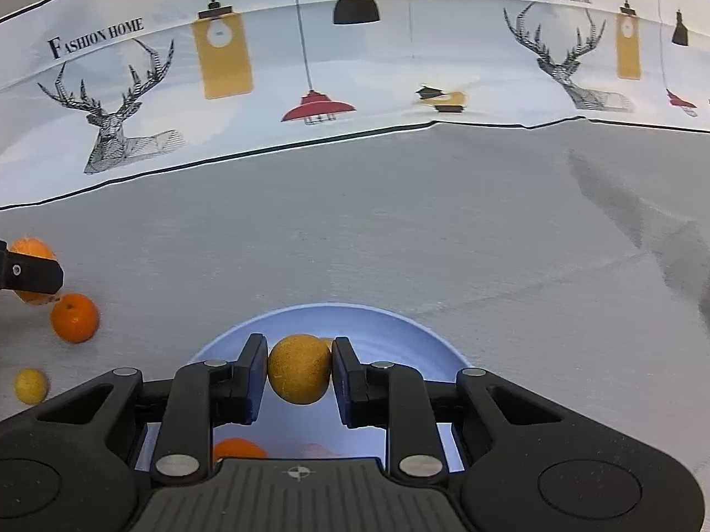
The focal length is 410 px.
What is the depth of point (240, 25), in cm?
44.6
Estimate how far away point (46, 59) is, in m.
0.422
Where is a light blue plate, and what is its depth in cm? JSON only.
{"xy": [287, 430], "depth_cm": 23.0}
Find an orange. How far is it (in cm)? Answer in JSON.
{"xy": [75, 313], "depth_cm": 27.8}
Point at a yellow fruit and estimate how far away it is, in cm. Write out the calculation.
Position in the image: (299, 363)
Edge pixels: (299, 334), (299, 404)
Size in pixels = 404 − 334 = 70 px
True size ≈ 2.3 cm
Depth = focal length × true size ÷ size in pixels = 410 × 2.3 ÷ 70 = 13.5 cm
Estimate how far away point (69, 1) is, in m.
0.385
